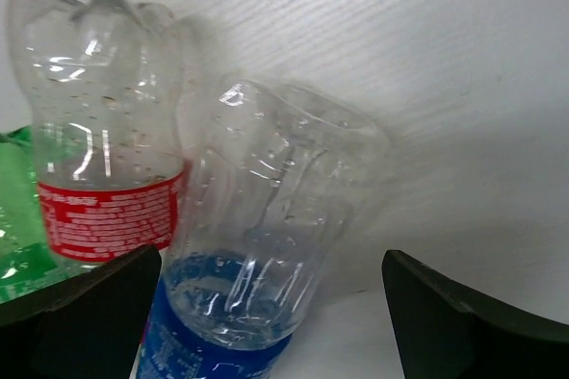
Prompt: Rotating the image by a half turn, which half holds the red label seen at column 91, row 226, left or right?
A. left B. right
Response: B

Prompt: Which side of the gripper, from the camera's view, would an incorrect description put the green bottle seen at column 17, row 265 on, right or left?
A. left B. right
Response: B

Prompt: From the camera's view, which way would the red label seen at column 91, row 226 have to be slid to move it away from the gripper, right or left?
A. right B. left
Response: B

